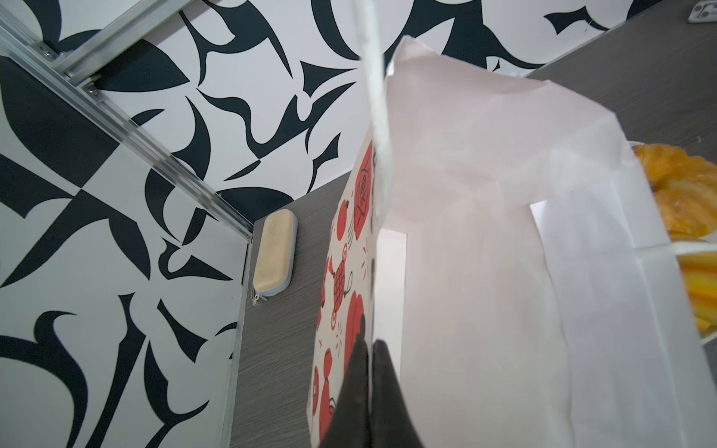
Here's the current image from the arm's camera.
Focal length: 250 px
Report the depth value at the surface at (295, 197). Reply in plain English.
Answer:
The surface at (295, 197) sits 68.4 cm from the camera.
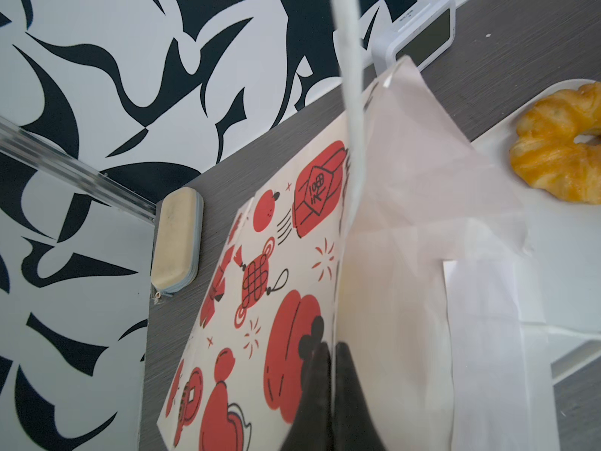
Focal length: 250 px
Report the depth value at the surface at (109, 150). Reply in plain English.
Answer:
The surface at (109, 150) sits 53.4 cm from the camera.
